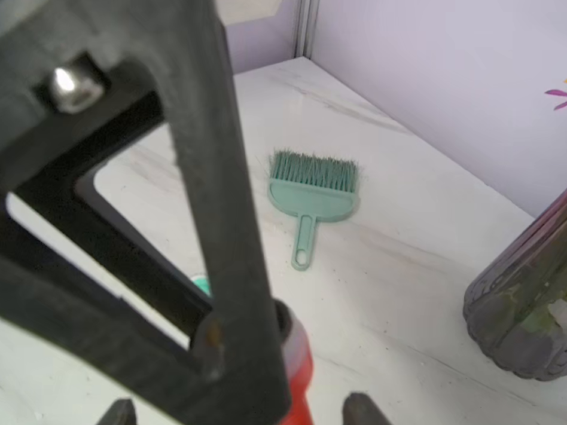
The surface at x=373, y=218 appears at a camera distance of 0.542 meters.
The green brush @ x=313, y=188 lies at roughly 0.555 meters from the camera.
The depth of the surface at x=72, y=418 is 0.338 meters.
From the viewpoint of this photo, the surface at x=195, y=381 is 0.071 meters away.
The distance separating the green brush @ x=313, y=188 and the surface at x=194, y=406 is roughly 0.490 meters.
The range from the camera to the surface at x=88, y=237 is 0.093 meters.
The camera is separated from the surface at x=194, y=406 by 0.072 meters.
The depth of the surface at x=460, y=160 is 0.659 meters.
